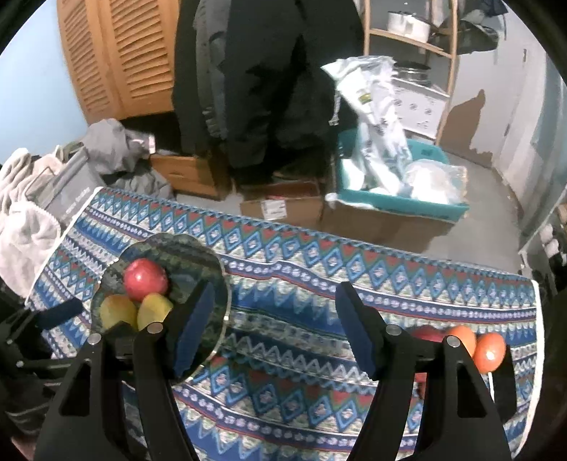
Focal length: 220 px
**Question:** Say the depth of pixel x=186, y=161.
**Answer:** 782 mm or so.

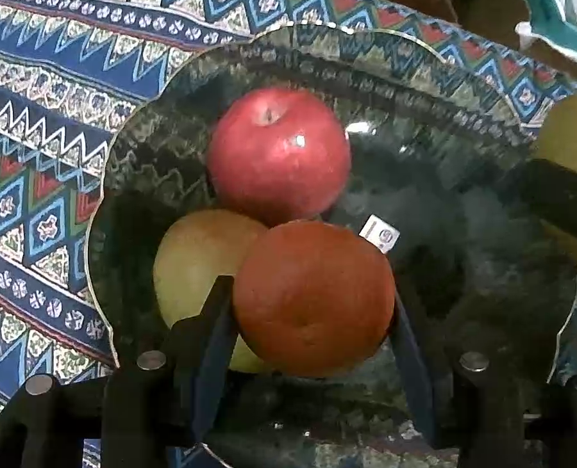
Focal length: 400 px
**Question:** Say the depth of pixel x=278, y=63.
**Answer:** 217 mm or so.

